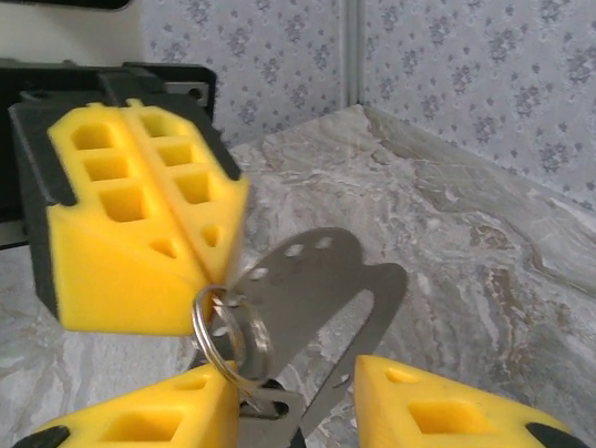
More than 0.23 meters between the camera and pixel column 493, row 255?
Yes.

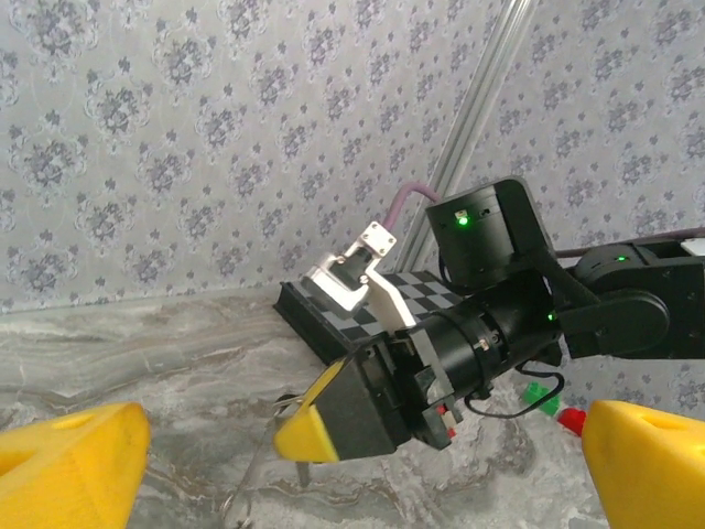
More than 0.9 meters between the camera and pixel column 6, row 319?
No.

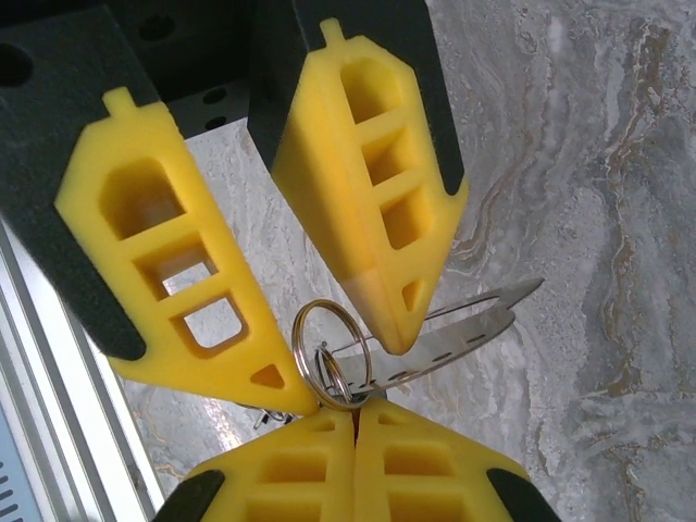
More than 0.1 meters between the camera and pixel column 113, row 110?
No.

